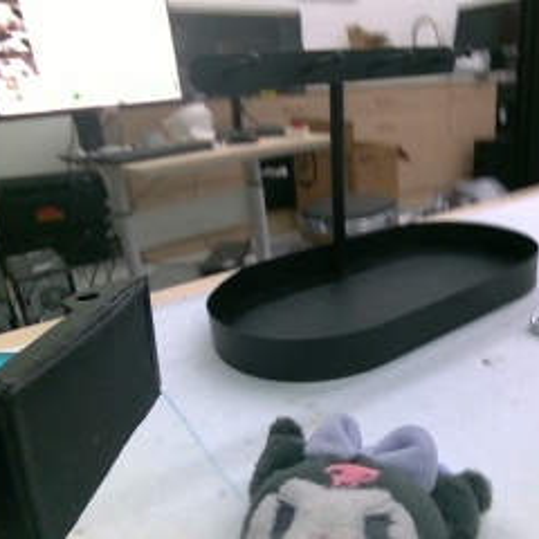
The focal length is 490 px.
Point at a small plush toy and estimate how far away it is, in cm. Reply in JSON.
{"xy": [337, 488], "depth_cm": 14.8}
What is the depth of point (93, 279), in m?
2.362
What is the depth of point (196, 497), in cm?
21.6
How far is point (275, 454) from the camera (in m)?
0.187
